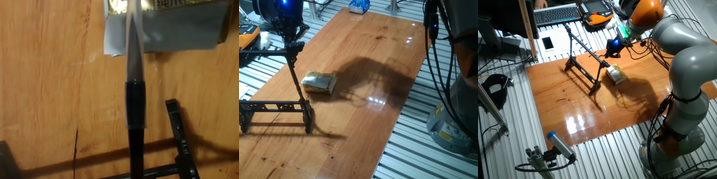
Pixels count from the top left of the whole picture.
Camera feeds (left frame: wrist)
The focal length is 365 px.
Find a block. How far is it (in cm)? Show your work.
Position in the image: (166, 7)
Endpoints: (105, 11), (231, 11)
Size in pixels = 231 - 105 = 126 px
Physical size: about 12.0 cm
Distance from the camera = focal length * physical size / size in pixels = 365 * 12.0 / 126 = 34.8 cm
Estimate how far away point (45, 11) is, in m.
0.424
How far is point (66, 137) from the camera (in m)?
0.513
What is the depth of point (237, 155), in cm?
51.2
